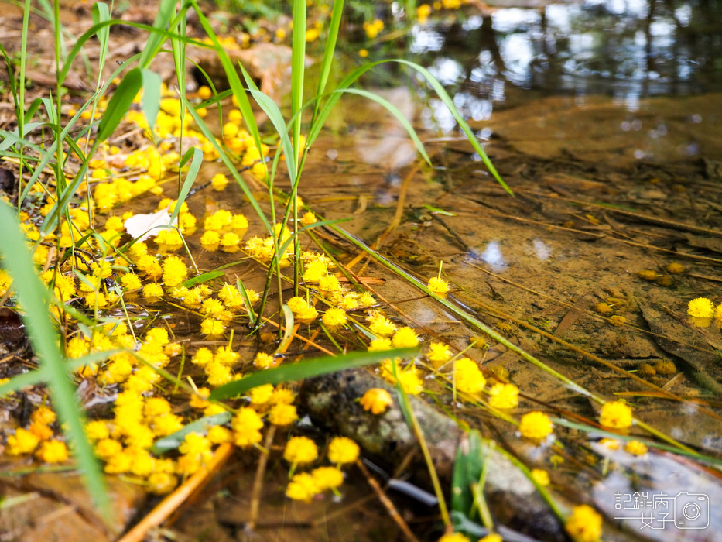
- Estimate the camera's range to the dry stick at (587, 312).
- around 28.5 centimetres
- Estimate the camera's range to the twig at (260, 479).
- around 20.6 centimetres
- Estimate the camera's range to the cluster of yellow flowers at (318, 474).
- around 20.0 centimetres
